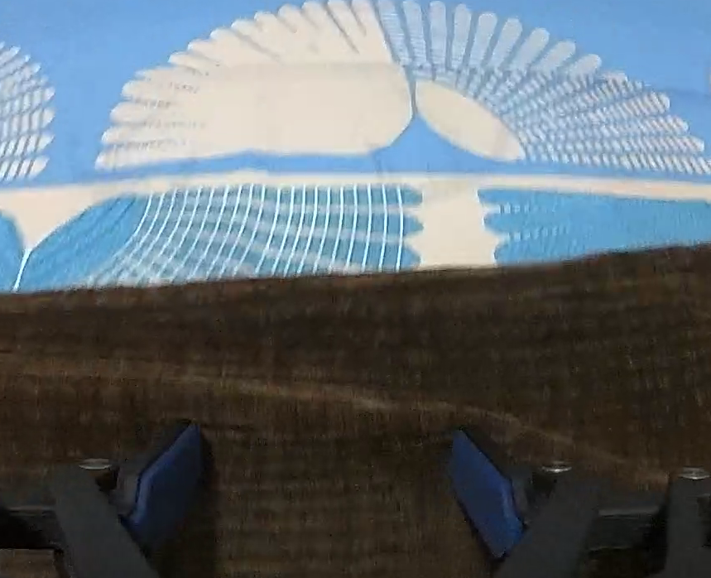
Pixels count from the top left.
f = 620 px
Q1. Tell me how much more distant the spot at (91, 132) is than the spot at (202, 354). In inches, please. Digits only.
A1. 4.4

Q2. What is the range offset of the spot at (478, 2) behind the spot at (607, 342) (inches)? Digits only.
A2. 7.7

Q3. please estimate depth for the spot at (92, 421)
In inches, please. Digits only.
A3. 4.8

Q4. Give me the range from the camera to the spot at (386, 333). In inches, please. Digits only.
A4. 5.4

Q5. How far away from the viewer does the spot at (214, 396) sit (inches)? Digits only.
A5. 5.0

